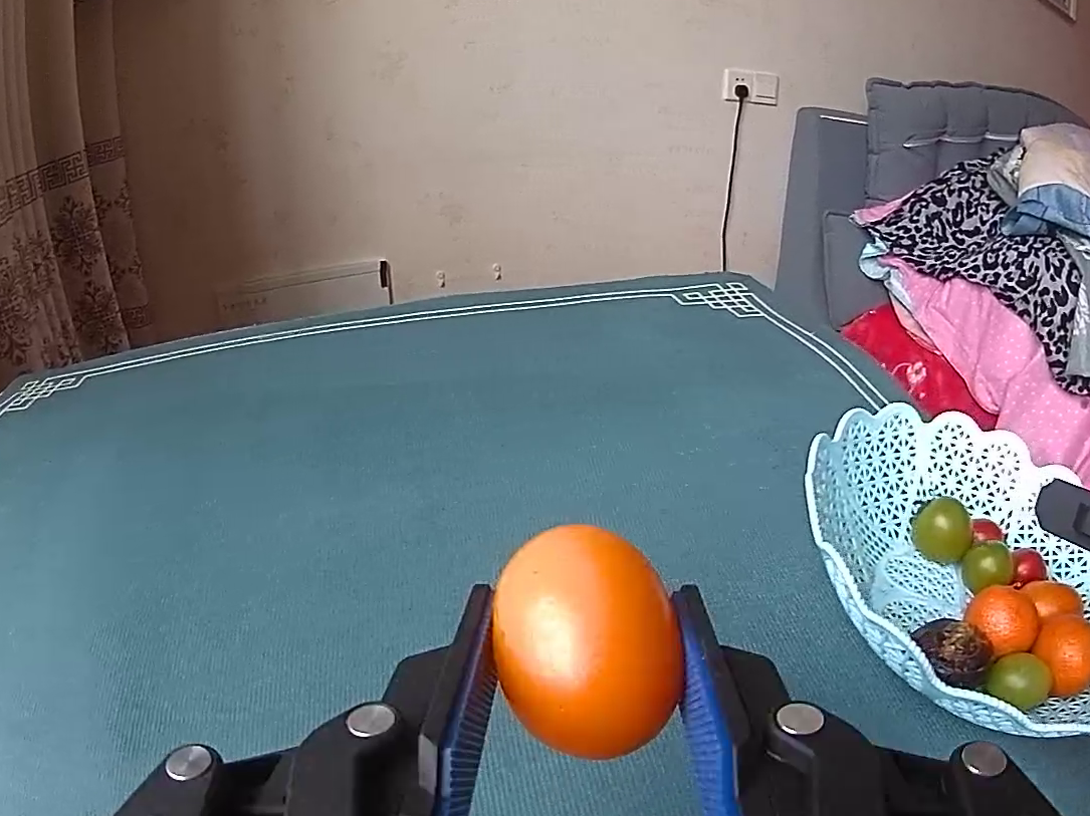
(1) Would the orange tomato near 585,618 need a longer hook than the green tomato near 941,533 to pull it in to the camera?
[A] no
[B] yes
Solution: A
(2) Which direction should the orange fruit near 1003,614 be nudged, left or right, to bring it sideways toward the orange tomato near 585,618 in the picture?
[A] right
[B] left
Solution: B
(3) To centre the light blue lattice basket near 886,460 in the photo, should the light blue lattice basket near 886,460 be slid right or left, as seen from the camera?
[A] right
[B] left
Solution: B
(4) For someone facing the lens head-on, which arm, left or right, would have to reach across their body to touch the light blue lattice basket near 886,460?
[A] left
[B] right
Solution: B
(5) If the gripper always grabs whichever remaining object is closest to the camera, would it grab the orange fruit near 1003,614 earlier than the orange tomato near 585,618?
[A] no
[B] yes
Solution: A
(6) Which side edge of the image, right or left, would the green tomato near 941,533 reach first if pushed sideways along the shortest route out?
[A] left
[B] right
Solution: B
